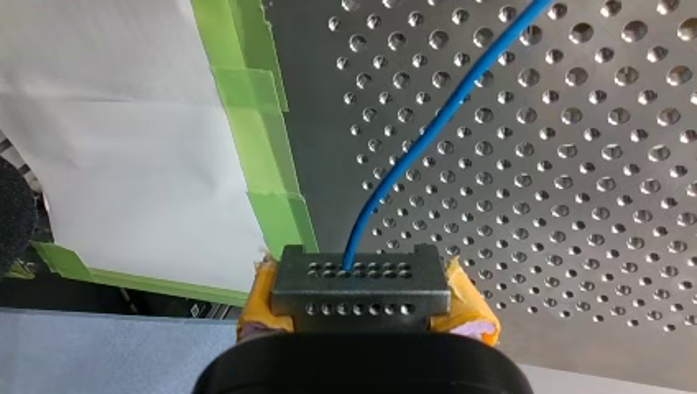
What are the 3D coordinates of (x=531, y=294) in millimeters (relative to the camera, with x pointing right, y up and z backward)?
(120, -56, -329)

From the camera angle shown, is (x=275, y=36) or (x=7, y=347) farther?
(x=7, y=347)

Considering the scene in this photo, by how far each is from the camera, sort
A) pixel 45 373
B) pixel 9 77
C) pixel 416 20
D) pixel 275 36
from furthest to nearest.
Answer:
1. pixel 45 373
2. pixel 9 77
3. pixel 275 36
4. pixel 416 20

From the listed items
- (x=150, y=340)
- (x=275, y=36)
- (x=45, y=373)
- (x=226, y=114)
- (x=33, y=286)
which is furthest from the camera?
(x=33, y=286)

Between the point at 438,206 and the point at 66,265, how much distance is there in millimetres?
422

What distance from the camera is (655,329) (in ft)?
1.034

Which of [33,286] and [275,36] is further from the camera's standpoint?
[33,286]

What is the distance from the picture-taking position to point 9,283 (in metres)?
0.587

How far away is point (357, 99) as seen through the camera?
26.8 cm

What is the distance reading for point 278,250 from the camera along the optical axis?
381mm

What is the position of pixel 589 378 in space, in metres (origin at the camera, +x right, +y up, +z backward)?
(0.184, -0.129, -0.382)

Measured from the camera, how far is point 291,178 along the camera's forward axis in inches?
12.73

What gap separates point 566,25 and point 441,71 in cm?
5.8

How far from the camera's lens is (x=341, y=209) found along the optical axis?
329mm

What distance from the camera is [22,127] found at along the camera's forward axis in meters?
0.407

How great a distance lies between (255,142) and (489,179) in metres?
0.144

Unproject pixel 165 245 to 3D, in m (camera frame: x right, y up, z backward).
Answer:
(-0.163, -0.030, -0.435)

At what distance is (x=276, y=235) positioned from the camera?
0.369m

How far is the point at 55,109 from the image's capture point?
370mm

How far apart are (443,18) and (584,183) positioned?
11.4cm

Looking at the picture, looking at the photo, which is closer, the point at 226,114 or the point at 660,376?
the point at 226,114

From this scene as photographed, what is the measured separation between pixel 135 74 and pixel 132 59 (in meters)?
0.010

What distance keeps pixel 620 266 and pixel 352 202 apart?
0.164 meters
